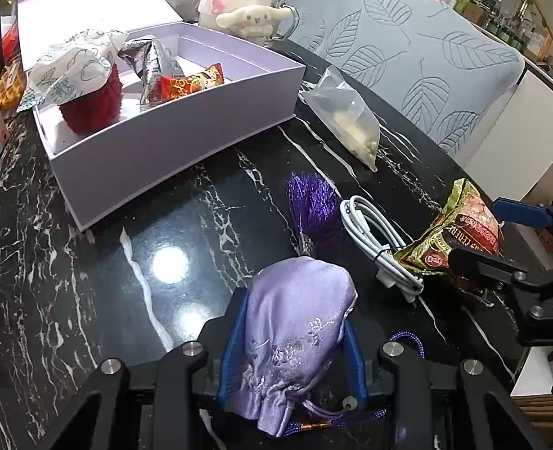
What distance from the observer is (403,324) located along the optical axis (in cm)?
15.0

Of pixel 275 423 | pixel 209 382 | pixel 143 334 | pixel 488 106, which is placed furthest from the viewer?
pixel 488 106

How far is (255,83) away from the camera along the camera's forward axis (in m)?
0.193

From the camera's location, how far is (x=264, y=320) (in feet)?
0.327

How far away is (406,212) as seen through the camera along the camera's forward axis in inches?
8.40

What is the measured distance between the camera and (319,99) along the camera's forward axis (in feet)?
0.675

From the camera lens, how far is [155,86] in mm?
218

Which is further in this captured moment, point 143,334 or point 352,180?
point 352,180

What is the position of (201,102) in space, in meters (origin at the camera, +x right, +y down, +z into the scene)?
(-0.050, -0.081, 0.167)

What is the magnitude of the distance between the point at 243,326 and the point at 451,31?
1.935 ft

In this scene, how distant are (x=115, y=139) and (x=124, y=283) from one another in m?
0.081

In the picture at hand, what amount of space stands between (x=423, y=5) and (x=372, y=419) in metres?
0.673

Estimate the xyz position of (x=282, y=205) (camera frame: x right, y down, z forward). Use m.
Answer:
(0.004, -0.014, 0.192)

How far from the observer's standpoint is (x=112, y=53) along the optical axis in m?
0.171

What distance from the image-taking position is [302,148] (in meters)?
0.237

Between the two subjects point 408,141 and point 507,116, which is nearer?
point 408,141

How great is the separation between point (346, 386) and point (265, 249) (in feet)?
0.302
